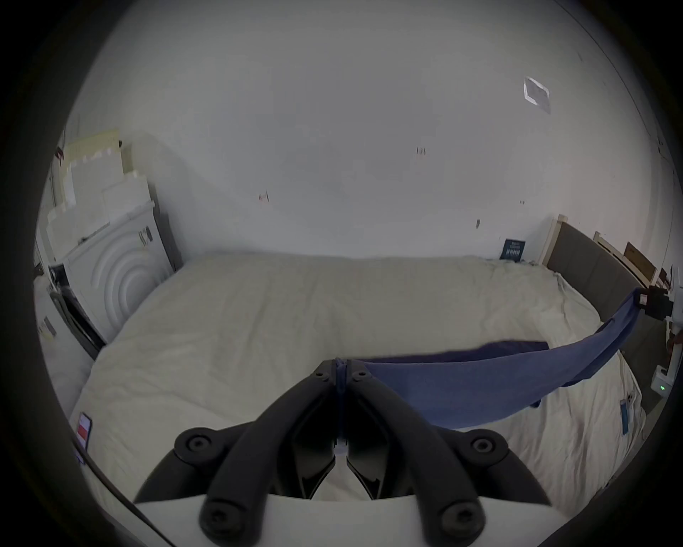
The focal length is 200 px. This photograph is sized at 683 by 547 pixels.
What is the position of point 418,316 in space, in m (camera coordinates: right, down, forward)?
(0.221, 0.124, 0.551)

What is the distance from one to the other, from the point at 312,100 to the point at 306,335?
807 mm

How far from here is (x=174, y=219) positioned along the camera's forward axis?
0.831 m

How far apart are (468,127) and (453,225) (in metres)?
0.447

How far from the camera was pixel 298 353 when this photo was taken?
0.444m

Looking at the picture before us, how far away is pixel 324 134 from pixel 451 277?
0.737m

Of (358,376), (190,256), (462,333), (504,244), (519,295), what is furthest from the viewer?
(190,256)

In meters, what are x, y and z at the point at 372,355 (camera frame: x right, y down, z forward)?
(0.071, 0.190, 0.444)

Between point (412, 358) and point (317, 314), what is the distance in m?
0.280

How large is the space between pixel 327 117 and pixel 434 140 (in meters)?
0.420

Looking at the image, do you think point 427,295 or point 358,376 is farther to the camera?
point 427,295

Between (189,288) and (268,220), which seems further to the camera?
(268,220)

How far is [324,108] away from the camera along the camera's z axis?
1.916 ft

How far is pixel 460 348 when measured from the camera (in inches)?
17.37

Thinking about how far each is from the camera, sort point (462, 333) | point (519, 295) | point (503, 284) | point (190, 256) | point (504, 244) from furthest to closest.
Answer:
point (190, 256), point (504, 244), point (503, 284), point (519, 295), point (462, 333)

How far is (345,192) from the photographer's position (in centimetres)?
76.7

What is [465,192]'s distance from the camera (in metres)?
0.730

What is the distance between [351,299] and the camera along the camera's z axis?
62.3 cm

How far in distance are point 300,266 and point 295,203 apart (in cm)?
26.8

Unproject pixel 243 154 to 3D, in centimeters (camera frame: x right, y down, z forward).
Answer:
(-41.0, -49.6, 67.6)

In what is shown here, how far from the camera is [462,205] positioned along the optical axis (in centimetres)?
76.3

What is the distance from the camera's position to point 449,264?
2.648ft

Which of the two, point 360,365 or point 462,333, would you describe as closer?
point 360,365
